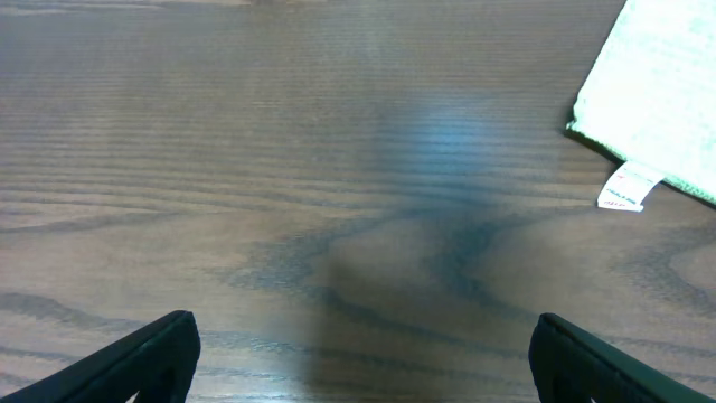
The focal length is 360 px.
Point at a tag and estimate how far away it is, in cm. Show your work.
Location: (634, 178)
Edges: (610, 177), (643, 199)
Apparent span = √((643 − 610)² + (199 − 177)²) = 40 px
True span ≈ 2.2 cm
Distance from the camera = focal length × true span / apparent span = 360 × 2.2 / 40 = 19.8 cm
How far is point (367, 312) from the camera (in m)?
0.192
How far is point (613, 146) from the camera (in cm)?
22.1
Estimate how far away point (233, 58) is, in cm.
26.7
